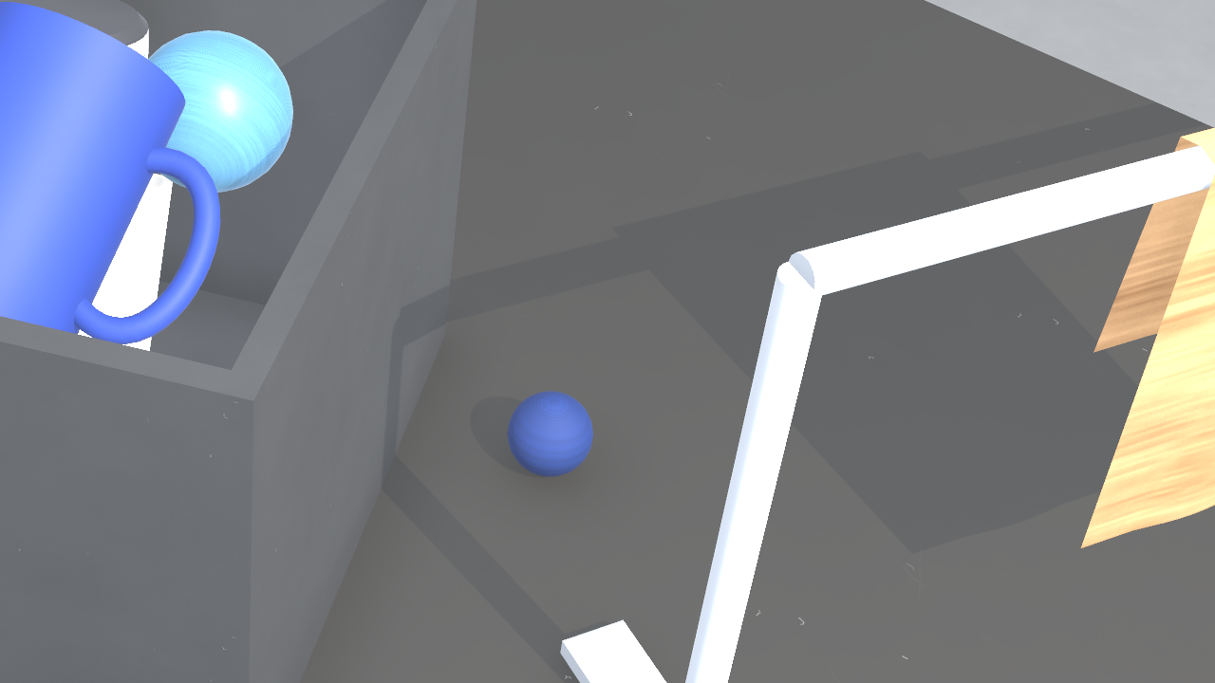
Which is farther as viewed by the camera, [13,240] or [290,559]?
[290,559]

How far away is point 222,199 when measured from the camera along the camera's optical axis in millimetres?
1027

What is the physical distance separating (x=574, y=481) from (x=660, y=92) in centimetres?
33.2

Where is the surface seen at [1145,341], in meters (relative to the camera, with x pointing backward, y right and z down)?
(-1.133, 0.285, 0.000)

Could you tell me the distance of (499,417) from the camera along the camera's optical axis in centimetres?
102.8

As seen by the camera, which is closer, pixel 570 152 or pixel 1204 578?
pixel 1204 578

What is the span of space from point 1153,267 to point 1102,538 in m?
0.13

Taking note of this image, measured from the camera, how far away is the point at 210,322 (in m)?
1.05

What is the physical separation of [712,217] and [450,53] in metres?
0.29

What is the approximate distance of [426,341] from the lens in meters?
1.02

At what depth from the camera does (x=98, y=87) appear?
0.77 m

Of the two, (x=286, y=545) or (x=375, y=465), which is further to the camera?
(x=375, y=465)

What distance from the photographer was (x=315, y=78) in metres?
0.97

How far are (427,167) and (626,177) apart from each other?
11.25 inches

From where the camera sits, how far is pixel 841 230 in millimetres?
1174

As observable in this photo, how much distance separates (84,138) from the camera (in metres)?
0.77

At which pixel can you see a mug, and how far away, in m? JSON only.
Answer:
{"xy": [85, 174], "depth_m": 0.767}

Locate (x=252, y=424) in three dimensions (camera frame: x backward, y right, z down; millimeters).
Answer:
(-706, -117, 27)
